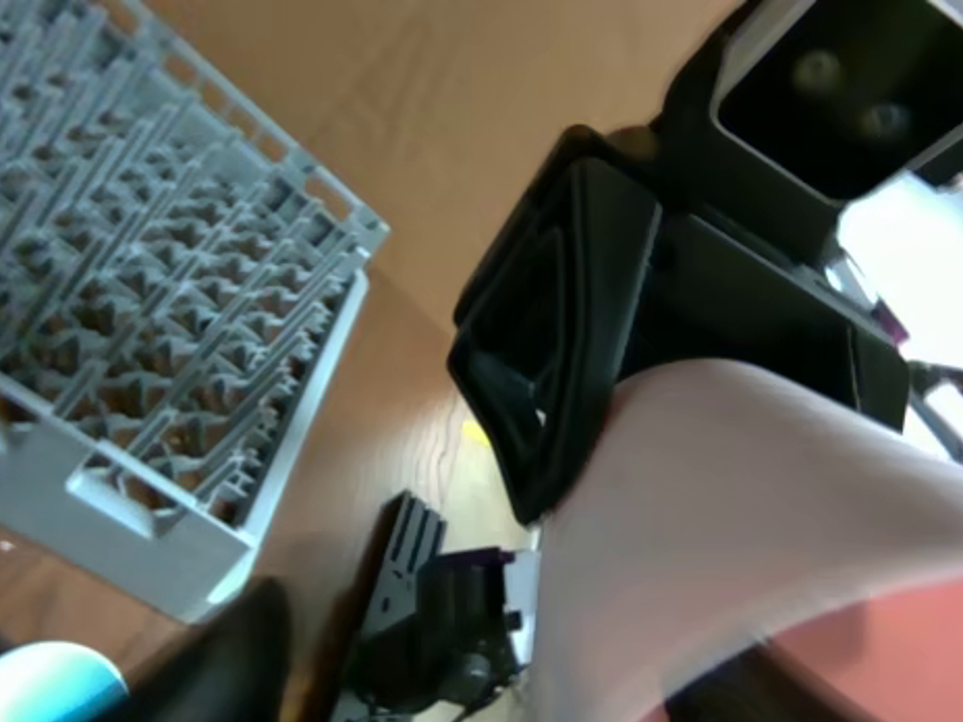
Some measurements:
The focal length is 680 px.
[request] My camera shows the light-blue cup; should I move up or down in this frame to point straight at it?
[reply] Down
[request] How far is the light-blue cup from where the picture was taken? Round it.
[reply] 32 centimeters
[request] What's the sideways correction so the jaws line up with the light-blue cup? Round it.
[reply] Left: 21 centimeters
